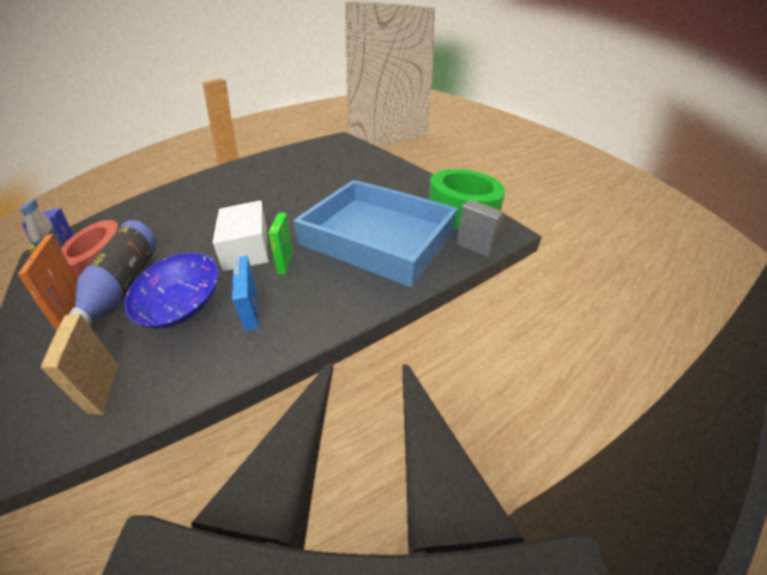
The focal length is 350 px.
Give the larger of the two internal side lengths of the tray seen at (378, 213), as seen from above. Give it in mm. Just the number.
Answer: 154
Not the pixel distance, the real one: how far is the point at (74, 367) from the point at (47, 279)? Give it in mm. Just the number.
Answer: 138
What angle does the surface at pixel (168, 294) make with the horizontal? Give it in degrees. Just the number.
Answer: 2
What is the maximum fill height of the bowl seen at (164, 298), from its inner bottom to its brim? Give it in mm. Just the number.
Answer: 25
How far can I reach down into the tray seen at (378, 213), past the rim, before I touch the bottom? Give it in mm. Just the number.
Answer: 30
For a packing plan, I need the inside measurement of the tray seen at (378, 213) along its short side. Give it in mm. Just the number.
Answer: 123
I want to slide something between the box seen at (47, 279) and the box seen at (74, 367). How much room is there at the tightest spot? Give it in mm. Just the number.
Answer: 71
